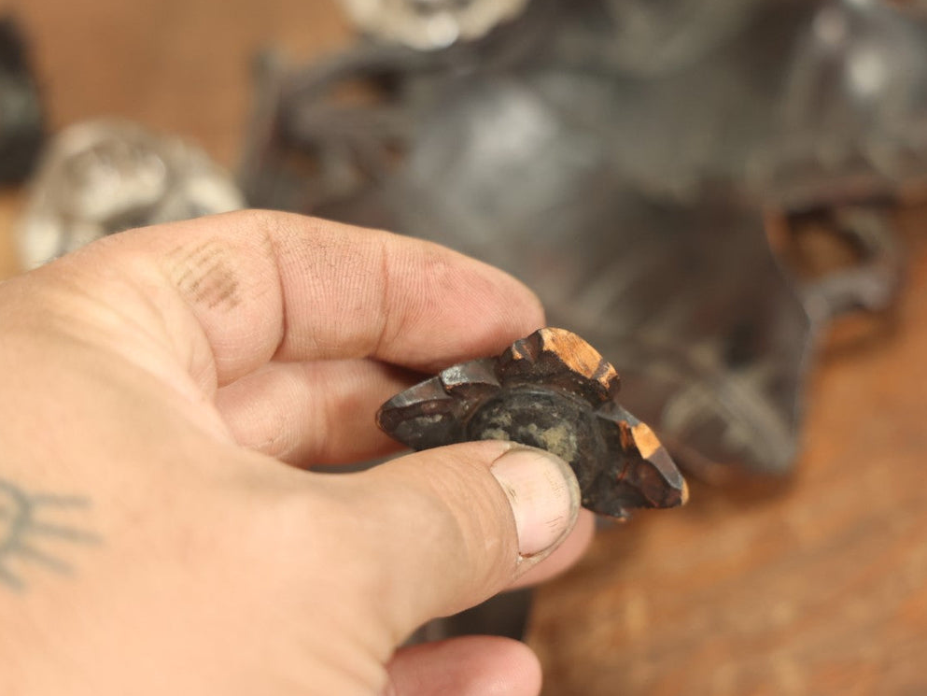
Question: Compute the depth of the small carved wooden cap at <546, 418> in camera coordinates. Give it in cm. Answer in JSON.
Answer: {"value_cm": 20}

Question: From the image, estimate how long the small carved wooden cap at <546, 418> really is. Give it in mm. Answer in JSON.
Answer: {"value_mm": 42}

